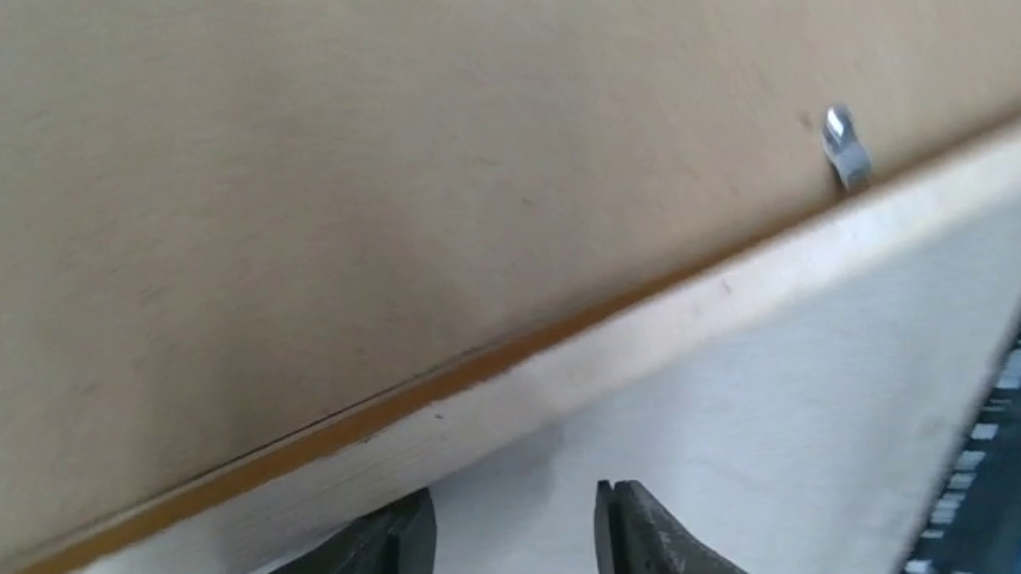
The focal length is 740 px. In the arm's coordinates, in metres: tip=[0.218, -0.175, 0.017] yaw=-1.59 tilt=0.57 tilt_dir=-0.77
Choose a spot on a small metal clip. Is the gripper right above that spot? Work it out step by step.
Small metal clip: at (849, 154)
Where the gripper would land: (503, 479)
Gap right in the image ≈ 0.084 m
Gap up in the image ≈ 0.062 m
Image right, in the arm's axes = (cos(yaw), sin(yaw)) = (cos(-1.59), sin(-1.59)) = (-0.019, -1.000)
Image up, in the arm's axes = (-sin(yaw), cos(yaw)) = (1.000, -0.019)
Move = gap right * image right + gap up * image up = 0.084 * (-0.019, -1.000) + 0.062 * (1.000, -0.019) = (0.060, -0.085) m
New position = tip + move = (0.218, -0.175) + (0.060, -0.085) = (0.278, -0.260) m
Distance to move = sqrt(0.060^2 + (-0.085)^2) = 0.104 m
Lined up (within 0.02 m)? 0.104 >= 0.02, so no
